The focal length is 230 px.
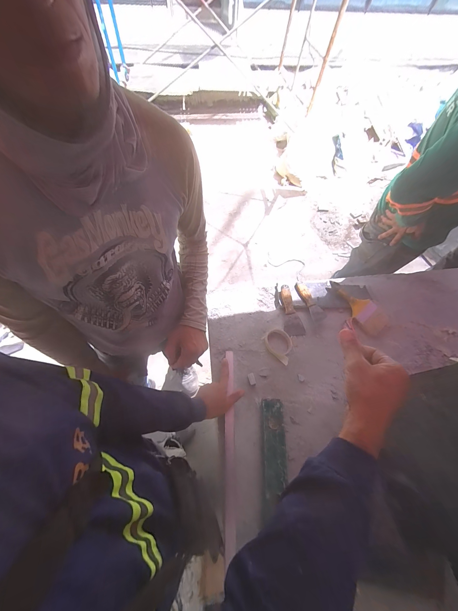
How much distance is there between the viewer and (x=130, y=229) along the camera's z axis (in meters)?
0.370

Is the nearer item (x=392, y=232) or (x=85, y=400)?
(x=85, y=400)

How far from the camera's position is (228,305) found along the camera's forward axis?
2.668 feet

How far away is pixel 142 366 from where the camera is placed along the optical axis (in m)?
0.739

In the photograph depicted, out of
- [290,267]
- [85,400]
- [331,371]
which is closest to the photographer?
[85,400]

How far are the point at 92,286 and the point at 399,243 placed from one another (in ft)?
3.519

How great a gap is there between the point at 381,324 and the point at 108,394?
0.852 metres

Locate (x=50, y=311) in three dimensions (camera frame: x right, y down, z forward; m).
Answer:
(-0.367, 0.012, 0.468)

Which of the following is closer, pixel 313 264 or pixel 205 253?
pixel 205 253

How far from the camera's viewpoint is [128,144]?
0.289 meters

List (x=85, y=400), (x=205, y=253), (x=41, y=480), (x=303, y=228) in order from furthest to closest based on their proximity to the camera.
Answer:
(x=303, y=228) → (x=205, y=253) → (x=85, y=400) → (x=41, y=480)

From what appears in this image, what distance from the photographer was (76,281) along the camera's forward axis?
0.363 m

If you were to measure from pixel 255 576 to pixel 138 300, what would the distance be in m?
0.421

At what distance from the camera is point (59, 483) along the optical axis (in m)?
0.213

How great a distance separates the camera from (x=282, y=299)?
78.9 cm

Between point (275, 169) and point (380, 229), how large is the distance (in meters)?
1.867

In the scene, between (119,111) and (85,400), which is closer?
(119,111)

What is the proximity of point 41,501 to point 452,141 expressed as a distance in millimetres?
976

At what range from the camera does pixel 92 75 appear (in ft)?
0.654

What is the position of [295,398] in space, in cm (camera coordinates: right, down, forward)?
(19.8, 27.7, 68.1)

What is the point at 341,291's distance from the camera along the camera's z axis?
81.4 centimetres

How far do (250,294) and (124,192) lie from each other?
1.909ft

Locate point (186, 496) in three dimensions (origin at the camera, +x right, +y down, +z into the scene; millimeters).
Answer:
(-84, 381, 455)
